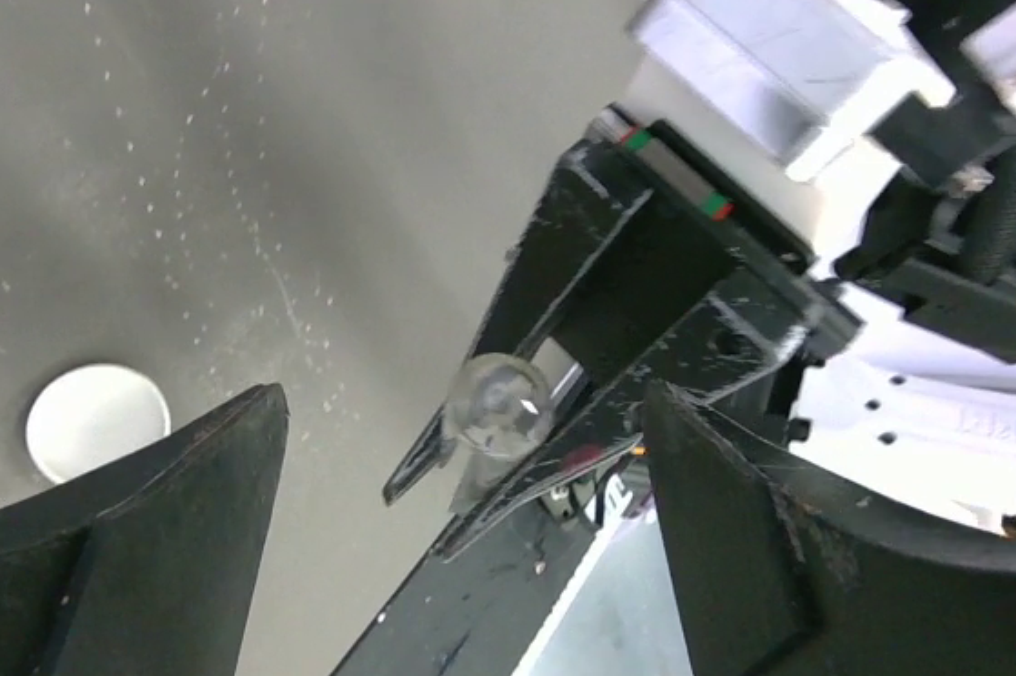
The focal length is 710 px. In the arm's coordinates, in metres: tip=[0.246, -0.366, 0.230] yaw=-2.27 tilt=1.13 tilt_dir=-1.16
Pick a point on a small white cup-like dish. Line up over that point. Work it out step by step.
Small white cup-like dish: pixel (102, 409)
Spot straight below the gripper: (141, 383)
Offset right in the picture ≈ -0.013 m
Offset up in the picture ≈ -0.011 m
Picture right, in the arm's axes = (cos(yaw), sin(yaw)) = (cos(-2.27), sin(-2.27)) = (-0.644, -0.765)
Picture up, in the arm's axes = (-sin(yaw), cos(yaw)) = (0.765, -0.644)
Move = offset right × picture right + offset up × picture up = -0.013 × (-0.644, -0.765) + (-0.011) × (0.765, -0.644) = (0.000, 0.017) m
Target = tip + move = (0.246, -0.366) + (0.000, 0.017) = (0.246, -0.349) m
Length of the move = √(0.000² + 0.017²) = 0.017 m
Lined up already (within 0.02 m)? 0.017 < 0.02, so yes
